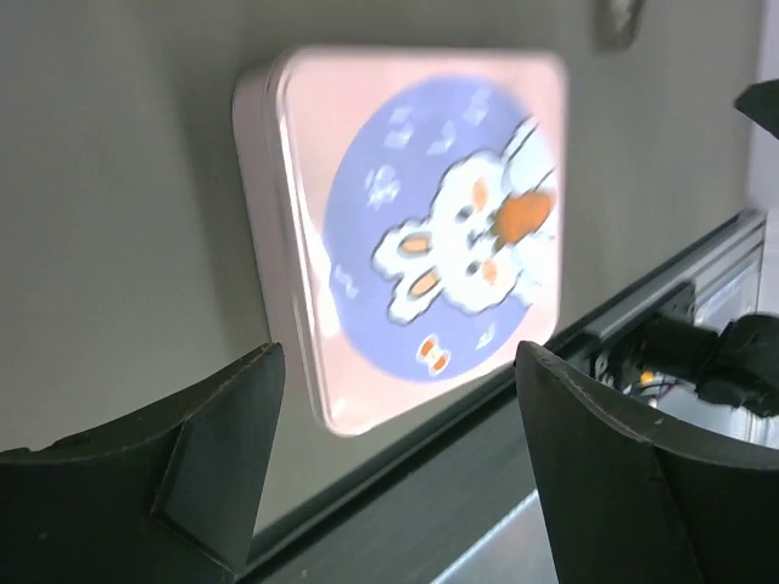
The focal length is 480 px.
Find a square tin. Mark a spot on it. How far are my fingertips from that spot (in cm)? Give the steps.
Where the fingertips would meet: pixel (398, 354), depth ≈ 14.9 cm
Square tin: pixel (402, 169), depth ≈ 23.1 cm
Ahead = object depth − fingertip depth = 23.1 − 14.9 = 8.2 cm
Right of the fingertips ≈ 0.2 cm
Down from the fingertips ≈ -7.9 cm
Straight-line distance = √(ahead² + right² + down²) = √(8.2² + 0.2² + (-7.9)²) = 11.4 cm
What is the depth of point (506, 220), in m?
0.28
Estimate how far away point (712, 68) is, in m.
0.50
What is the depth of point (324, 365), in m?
0.23
